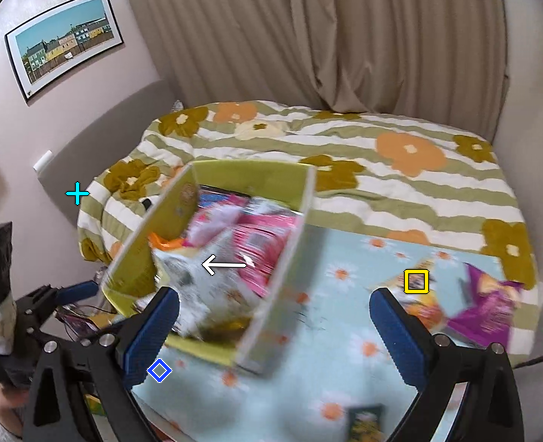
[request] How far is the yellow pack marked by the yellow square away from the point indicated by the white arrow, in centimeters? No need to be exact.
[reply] 27
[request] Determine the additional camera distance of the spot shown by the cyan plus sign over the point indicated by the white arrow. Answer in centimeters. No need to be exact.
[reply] 65
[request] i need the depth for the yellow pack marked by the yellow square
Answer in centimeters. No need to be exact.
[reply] 25
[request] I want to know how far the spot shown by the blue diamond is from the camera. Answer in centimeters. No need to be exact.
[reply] 30
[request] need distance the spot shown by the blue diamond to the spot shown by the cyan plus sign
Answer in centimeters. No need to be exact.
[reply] 111
